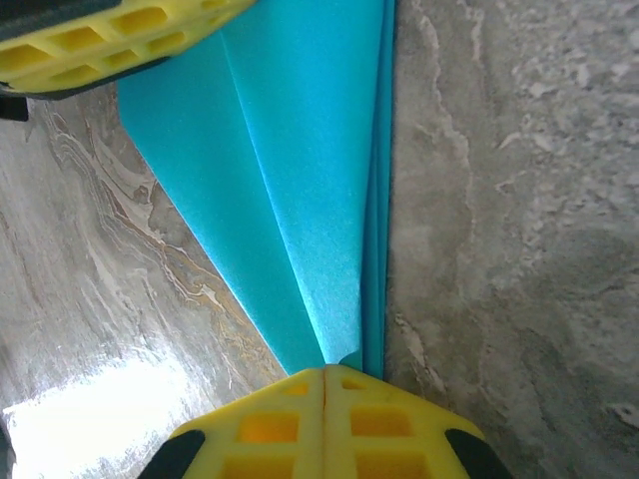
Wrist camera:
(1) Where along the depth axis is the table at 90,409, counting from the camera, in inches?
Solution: 7.7 in
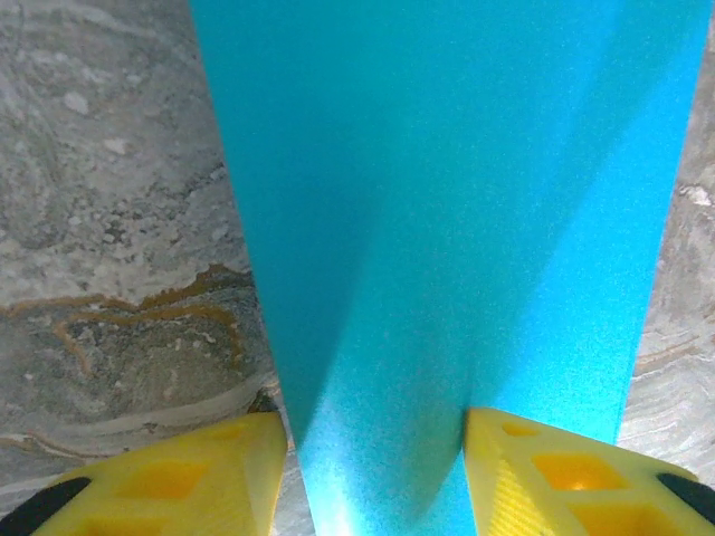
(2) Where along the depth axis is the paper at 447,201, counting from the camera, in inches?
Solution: 3.0 in
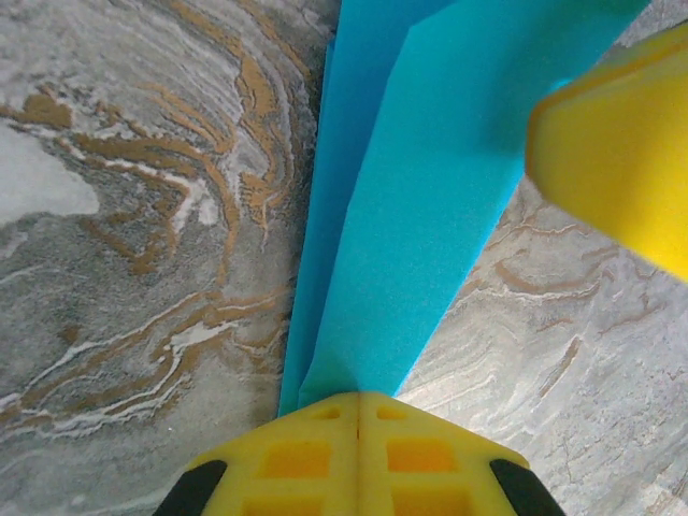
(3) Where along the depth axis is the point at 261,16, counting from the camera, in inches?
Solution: 2.8 in
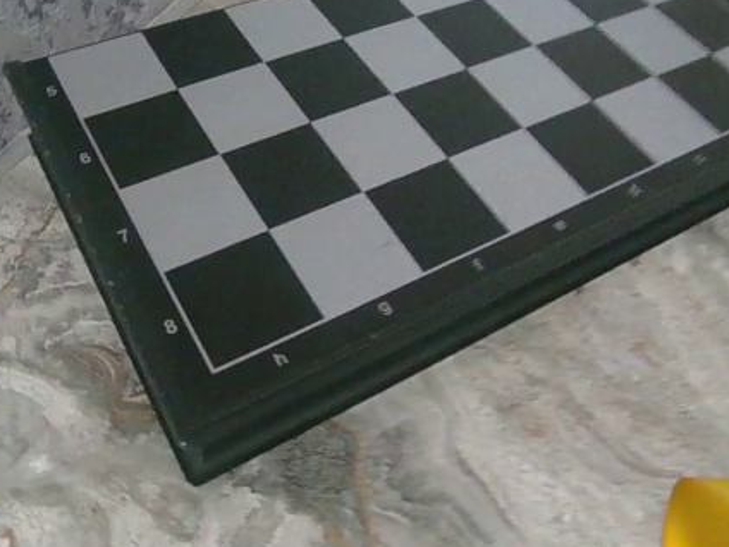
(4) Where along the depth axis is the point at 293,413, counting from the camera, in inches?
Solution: 9.3 in
